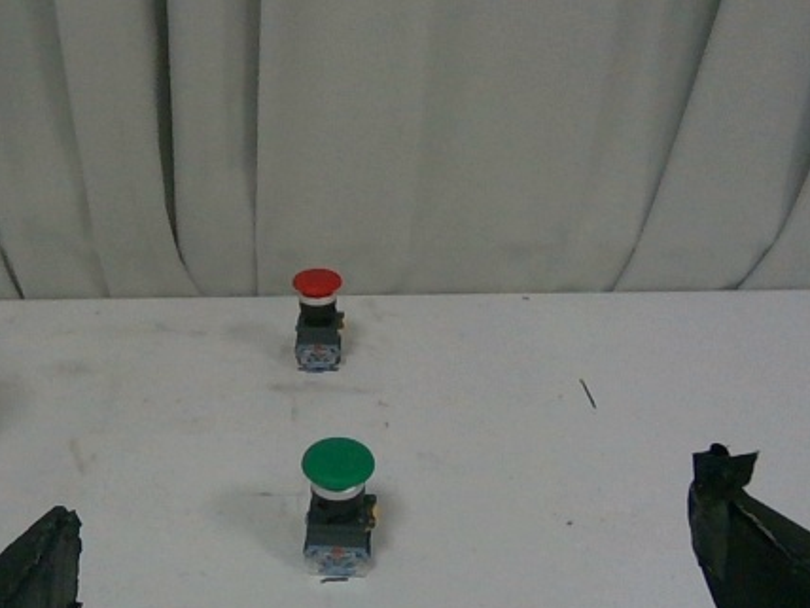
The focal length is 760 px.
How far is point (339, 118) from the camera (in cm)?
60.6
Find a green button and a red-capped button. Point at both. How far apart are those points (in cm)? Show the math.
Green button: pixel (339, 464), depth ~ 39.1 cm
Red-capped button: pixel (315, 283), depth ~ 57.8 cm
Difference across the image ~ 10.9 cm
Depth difference = 57.8 - 39.1 = 18.7 cm
Total distance = sqrt(difference across the image**2 + depth difference**2) = sqrt(10.9**2 + 18.7**2) = 21.6 cm
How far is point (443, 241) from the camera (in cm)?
67.5
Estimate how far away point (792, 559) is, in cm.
8.1
